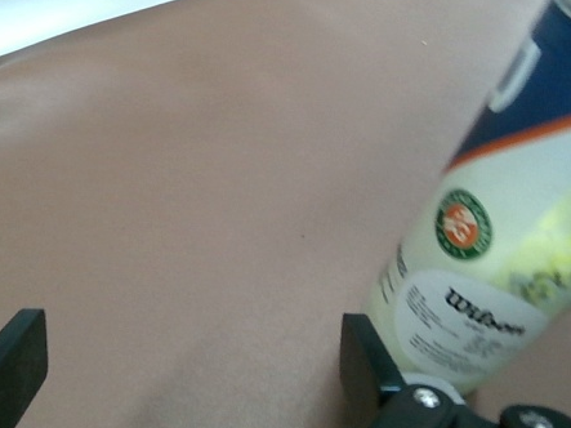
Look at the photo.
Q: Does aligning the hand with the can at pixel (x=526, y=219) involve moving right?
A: yep
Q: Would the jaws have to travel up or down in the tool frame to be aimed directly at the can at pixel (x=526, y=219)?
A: up
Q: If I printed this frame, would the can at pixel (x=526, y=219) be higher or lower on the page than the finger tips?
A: higher
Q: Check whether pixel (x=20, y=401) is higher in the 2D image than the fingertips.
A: nope
